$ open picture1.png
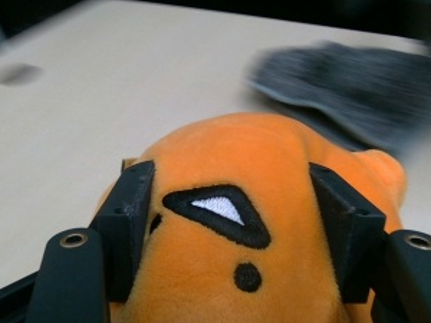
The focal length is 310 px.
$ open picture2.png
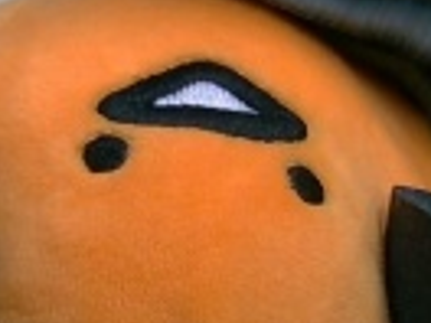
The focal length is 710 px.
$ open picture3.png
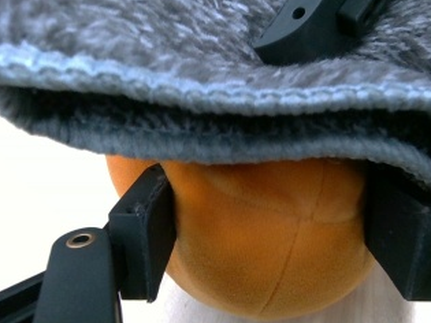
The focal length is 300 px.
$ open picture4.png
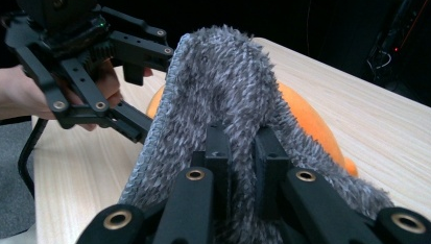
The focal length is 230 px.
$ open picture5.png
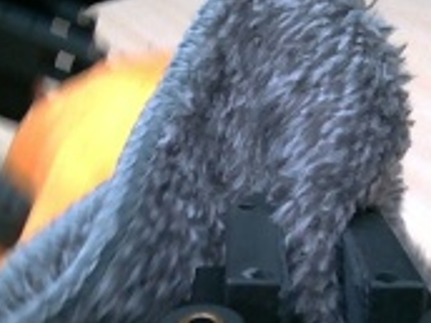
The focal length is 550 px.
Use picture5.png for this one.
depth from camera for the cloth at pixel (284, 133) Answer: About 97 millimeters.
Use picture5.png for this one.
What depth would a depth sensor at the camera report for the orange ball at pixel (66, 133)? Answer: About 144 millimeters.
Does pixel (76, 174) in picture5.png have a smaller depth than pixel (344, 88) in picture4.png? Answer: Yes.
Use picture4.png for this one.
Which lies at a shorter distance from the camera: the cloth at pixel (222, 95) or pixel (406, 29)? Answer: The cloth at pixel (222, 95).
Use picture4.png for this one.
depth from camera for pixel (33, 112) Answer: About 223 millimeters.
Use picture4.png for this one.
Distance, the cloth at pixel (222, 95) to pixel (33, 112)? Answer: About 225 millimeters.
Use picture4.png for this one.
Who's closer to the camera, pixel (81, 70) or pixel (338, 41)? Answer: Pixel (81, 70).
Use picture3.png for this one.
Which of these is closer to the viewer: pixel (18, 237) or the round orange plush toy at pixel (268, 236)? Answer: The round orange plush toy at pixel (268, 236).
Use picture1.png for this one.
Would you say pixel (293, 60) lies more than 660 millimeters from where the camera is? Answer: No.
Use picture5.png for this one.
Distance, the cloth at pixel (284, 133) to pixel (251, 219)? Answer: About 17 millimeters.
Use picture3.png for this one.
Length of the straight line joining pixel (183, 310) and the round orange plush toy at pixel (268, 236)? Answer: About 106 millimeters.
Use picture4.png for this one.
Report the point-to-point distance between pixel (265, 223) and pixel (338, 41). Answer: About 1703 millimeters.
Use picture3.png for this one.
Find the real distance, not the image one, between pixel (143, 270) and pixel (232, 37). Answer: About 63 millimeters.
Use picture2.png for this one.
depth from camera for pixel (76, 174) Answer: About 87 millimeters.
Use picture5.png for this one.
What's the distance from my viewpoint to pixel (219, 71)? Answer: About 103 millimeters.
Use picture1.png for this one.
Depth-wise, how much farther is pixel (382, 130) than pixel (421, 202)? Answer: About 33 millimeters.
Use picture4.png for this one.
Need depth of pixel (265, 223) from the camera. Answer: About 80 millimeters.
